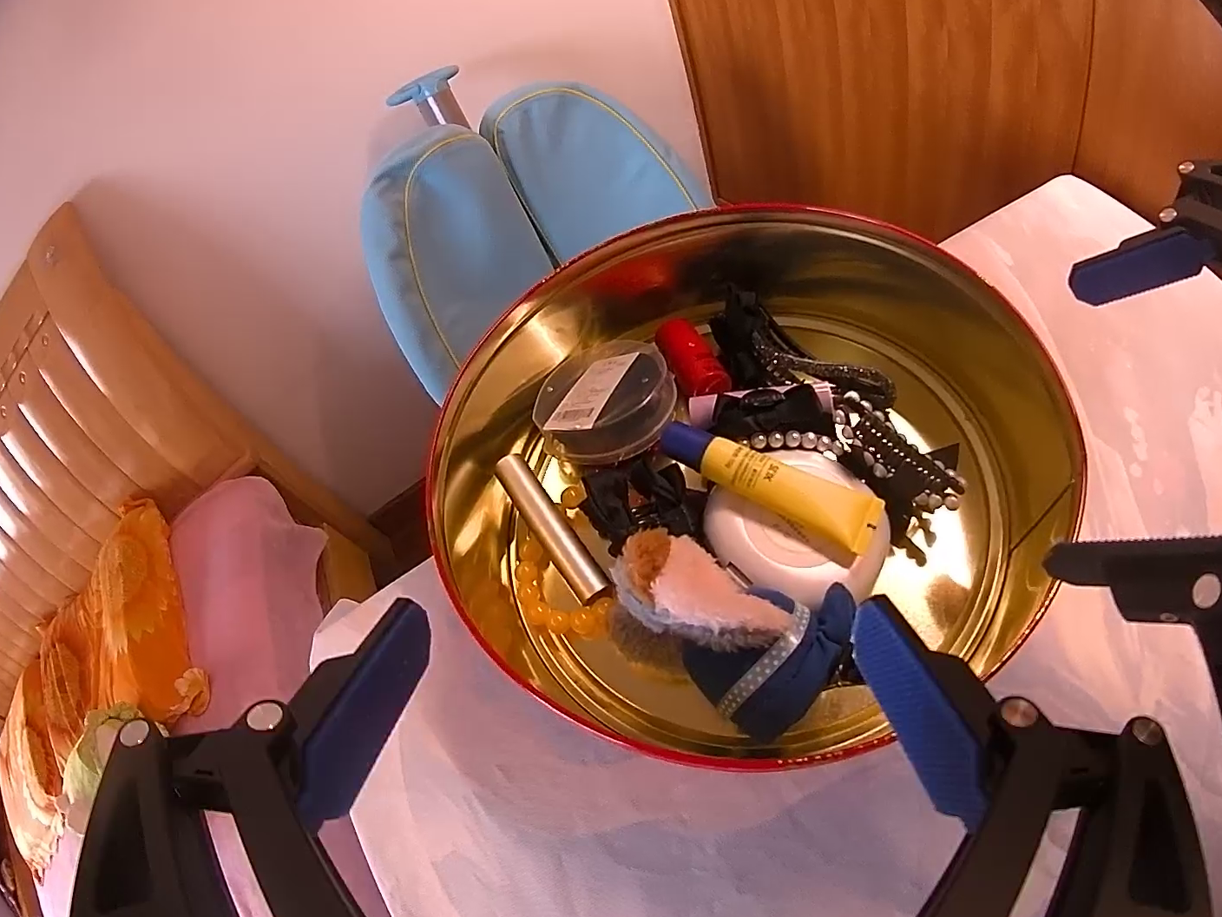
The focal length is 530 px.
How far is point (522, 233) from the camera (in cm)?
57.8
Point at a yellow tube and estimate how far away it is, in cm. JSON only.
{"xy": [840, 511], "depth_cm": 20.4}
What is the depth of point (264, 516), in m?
0.71
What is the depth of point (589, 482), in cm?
23.5
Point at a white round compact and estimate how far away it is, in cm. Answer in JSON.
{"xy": [772, 551], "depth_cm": 21.1}
